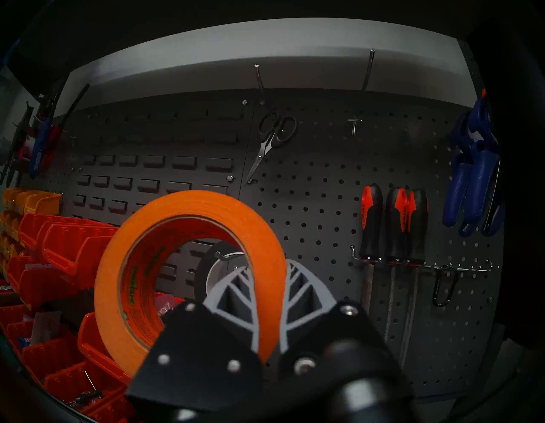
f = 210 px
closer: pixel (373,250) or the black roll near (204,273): black roll near (204,273)
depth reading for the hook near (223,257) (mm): 216
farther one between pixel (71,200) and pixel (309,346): pixel (71,200)
